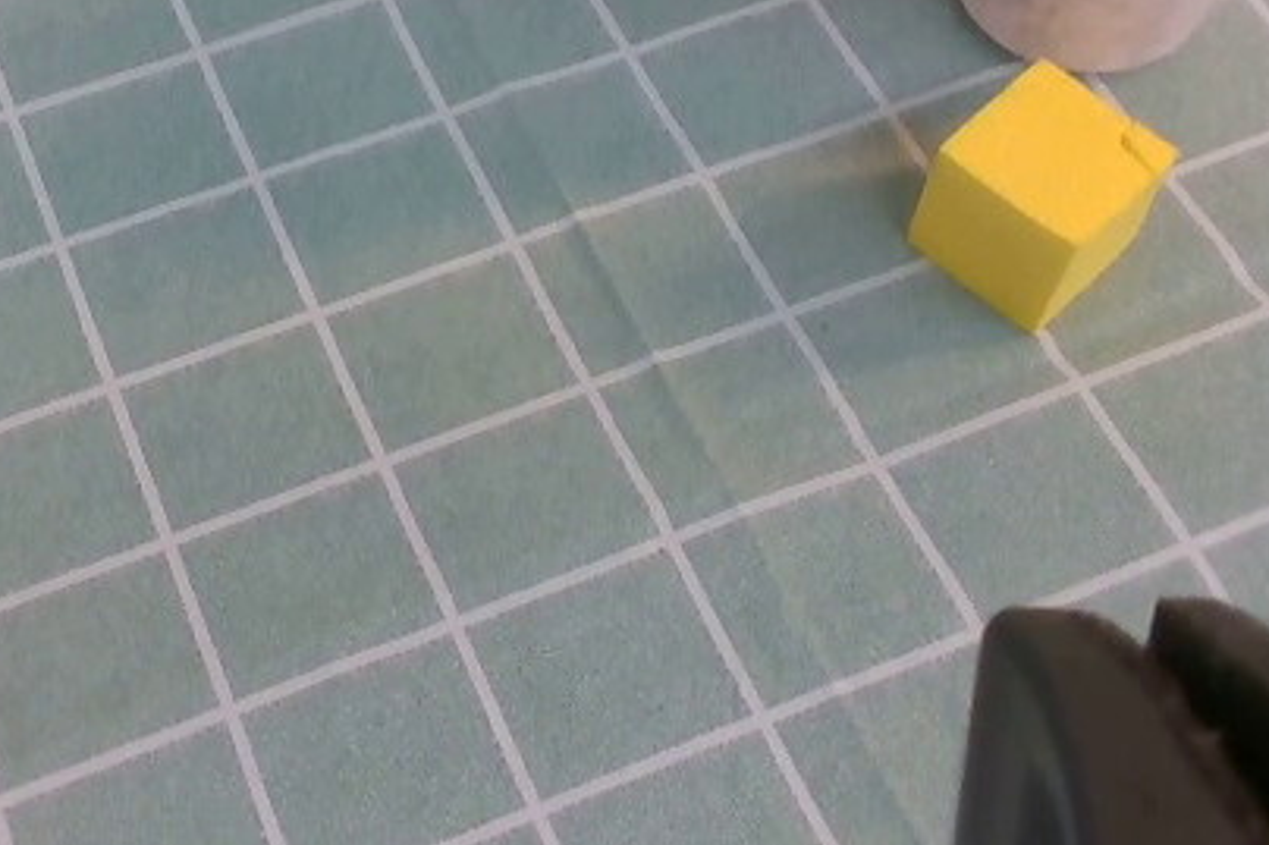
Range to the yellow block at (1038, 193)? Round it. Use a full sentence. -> The distance from the camera to the yellow block at (1038, 193) is 40cm.
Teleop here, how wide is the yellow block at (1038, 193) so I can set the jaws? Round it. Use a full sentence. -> From the image, the width of the yellow block at (1038, 193) is estimated at 5cm.
